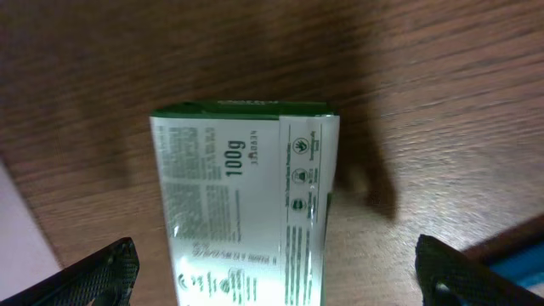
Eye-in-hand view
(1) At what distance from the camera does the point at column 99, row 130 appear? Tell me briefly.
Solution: 11 cm, roughly.
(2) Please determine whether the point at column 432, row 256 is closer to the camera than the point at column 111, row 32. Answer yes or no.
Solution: yes
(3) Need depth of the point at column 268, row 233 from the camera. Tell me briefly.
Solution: It's 8 cm away.
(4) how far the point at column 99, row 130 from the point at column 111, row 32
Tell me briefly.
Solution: About 4 cm.
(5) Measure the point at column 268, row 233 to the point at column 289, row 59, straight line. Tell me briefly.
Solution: Approximately 6 cm.
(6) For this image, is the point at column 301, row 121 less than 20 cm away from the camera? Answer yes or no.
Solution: yes
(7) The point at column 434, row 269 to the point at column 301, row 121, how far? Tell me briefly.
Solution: Around 6 cm.
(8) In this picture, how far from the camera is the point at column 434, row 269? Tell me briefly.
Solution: Around 8 cm.
